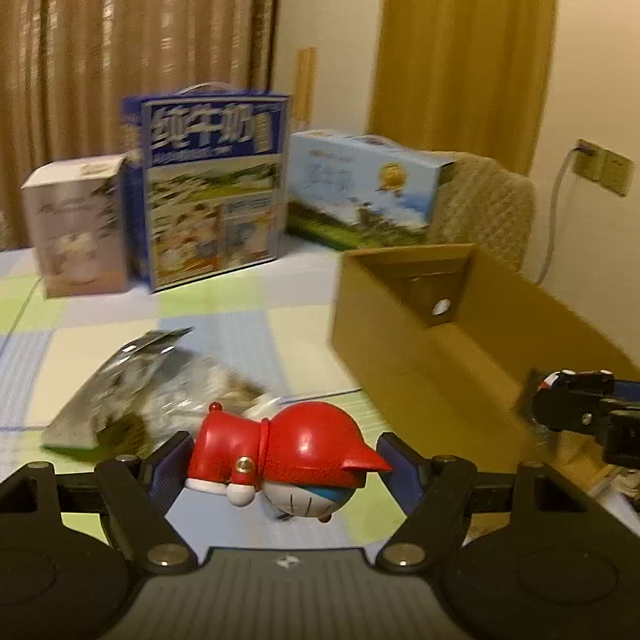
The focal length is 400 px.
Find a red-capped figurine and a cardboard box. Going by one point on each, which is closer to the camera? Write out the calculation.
Red-capped figurine: pixel (308, 456), depth ≈ 12.7 cm
Cardboard box: pixel (425, 368), depth ≈ 32.4 cm
Compare the depths: 12.7 < 32.4
Closer to the camera: red-capped figurine
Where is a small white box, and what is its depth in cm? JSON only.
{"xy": [71, 200], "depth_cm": 45.6}
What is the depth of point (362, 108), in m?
0.725
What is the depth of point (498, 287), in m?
0.472
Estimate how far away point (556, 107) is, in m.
0.722
